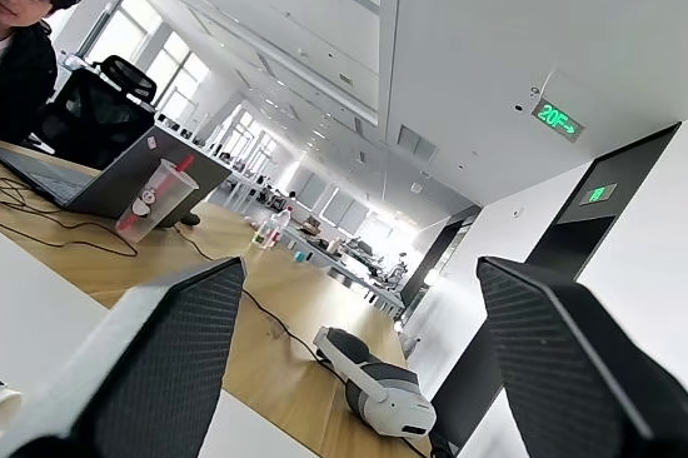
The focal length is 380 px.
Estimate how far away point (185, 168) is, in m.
0.815
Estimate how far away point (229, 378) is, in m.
0.536
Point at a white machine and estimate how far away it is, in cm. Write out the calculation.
Pixel: (384, 396)
Endpoints: (329, 361), (432, 425)
Size in pixels = √((432 − 329)² + (425 − 361)²) = 121 px
Real size ≈ 21.2 cm
Distance = focal length × real size ÷ size in pixels = 380 × 21.2 ÷ 121 = 66.6 cm
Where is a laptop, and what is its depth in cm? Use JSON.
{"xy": [103, 195], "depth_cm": 75.0}
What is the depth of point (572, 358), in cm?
6.4
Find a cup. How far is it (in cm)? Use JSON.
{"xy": [166, 189], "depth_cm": 78.1}
